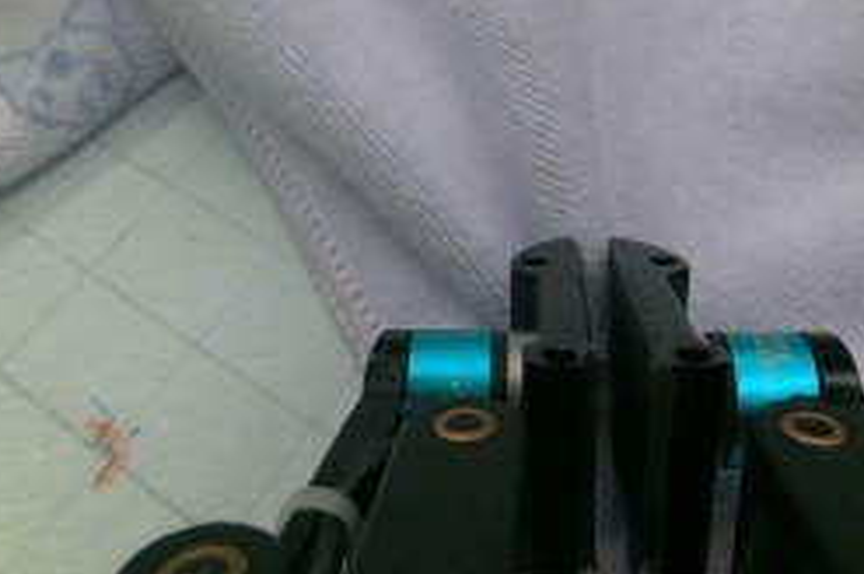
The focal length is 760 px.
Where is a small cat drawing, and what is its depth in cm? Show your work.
Position in the image: (68, 82)
Edges: (14, 108), (117, 41)
Span in the image = sqrt((117 - 14)**2 + (108 - 41)**2) = 123 px
Actual span ~ 2.1 cm
Depth = focal length * actual span / span in the image = 760 * 2.1 / 123 = 13.0 cm
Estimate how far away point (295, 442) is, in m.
0.11
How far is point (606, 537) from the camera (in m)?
0.09
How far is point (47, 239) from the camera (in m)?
0.13
